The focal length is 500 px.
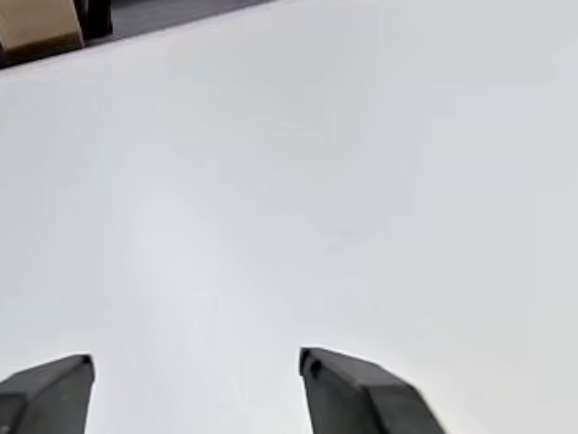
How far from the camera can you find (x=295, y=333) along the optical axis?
17.0 centimetres

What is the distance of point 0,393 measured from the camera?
6.7cm

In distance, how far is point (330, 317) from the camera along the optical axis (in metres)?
0.176

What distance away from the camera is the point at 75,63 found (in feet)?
1.324

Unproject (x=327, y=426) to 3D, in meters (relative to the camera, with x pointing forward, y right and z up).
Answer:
(0.083, 0.007, -0.036)

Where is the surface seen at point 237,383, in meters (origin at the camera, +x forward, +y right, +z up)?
(0.152, -0.016, -0.052)

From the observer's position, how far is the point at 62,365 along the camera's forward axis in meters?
0.082

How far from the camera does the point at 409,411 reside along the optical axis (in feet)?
0.225

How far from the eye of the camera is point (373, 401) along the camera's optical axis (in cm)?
6.9

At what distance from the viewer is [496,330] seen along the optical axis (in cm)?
17.2

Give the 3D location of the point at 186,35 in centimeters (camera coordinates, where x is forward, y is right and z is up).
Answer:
(43.5, -8.5, 14.5)

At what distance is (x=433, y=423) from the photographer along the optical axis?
0.067 metres
